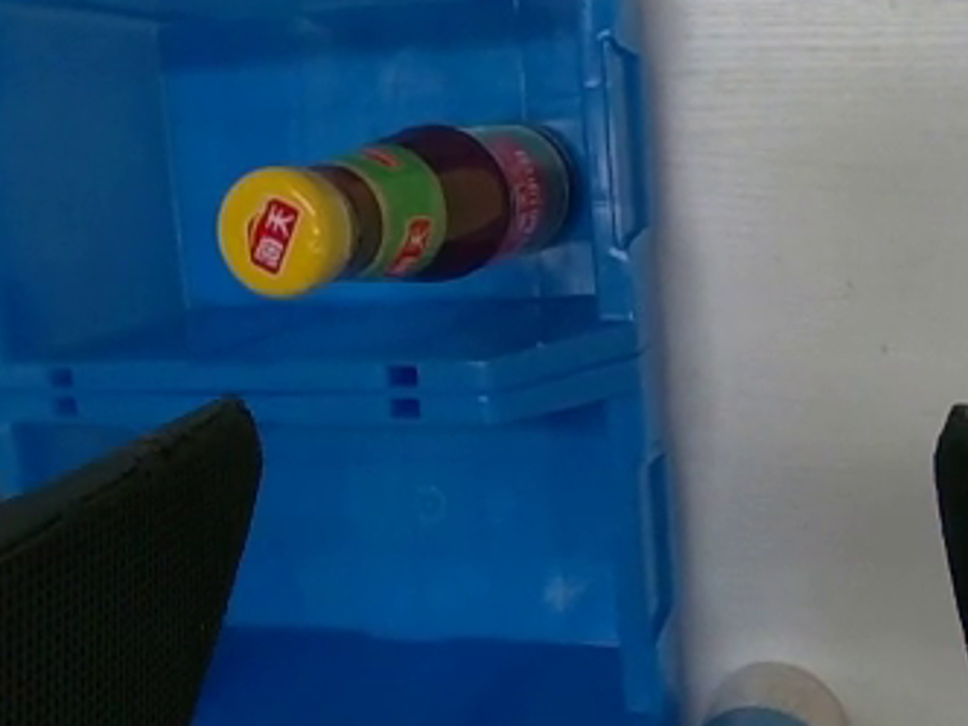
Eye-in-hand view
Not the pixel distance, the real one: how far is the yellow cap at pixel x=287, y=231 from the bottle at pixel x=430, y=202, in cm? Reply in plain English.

The bottle at pixel x=430, y=202 lies at a distance from the yellow cap at pixel x=287, y=231 of about 5.9 cm.

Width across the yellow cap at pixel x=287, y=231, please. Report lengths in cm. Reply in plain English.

Side to side, the width of the yellow cap at pixel x=287, y=231 is about 3.4 cm.

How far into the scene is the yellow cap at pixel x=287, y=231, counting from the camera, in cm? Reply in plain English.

In this image, the depth of the yellow cap at pixel x=287, y=231 is roughly 28.6 cm.

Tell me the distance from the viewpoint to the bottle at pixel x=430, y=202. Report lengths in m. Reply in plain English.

From the lens, the bottle at pixel x=430, y=202 is about 0.337 m away.

